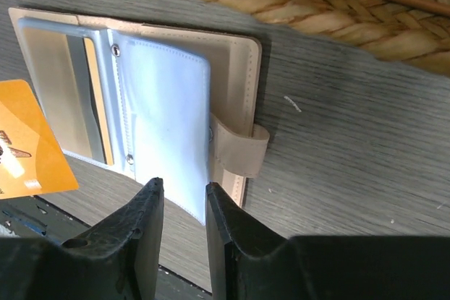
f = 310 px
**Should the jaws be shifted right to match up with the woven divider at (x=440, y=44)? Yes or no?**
Yes

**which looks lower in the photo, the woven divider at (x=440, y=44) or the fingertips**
The fingertips

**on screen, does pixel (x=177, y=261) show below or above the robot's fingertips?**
Below

